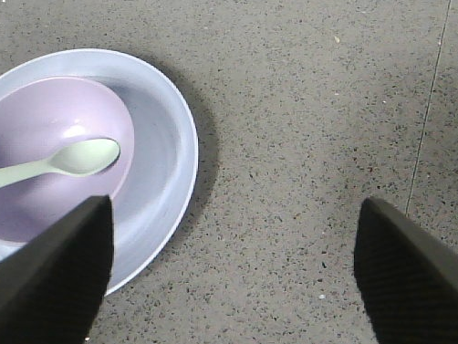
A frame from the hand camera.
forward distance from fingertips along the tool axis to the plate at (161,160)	231 mm
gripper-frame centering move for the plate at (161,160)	61 mm left, 94 mm down
